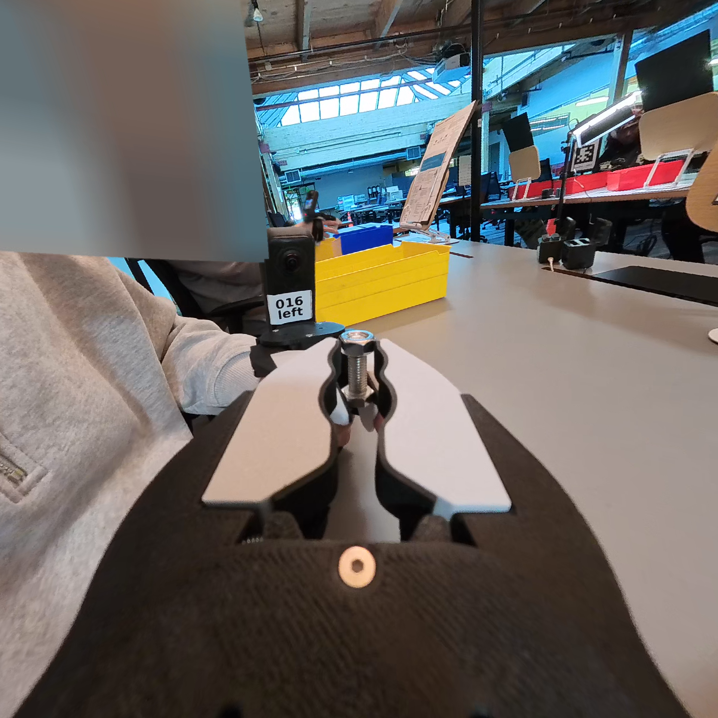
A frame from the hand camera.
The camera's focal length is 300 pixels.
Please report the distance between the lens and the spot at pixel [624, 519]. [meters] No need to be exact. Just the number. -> 0.20
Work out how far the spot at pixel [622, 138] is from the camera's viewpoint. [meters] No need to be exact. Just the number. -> 2.42
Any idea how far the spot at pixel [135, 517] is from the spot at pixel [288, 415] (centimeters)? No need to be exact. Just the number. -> 4
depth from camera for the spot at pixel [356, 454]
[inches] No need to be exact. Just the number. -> 11
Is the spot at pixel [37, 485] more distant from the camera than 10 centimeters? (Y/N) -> Y
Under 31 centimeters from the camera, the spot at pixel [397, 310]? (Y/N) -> N
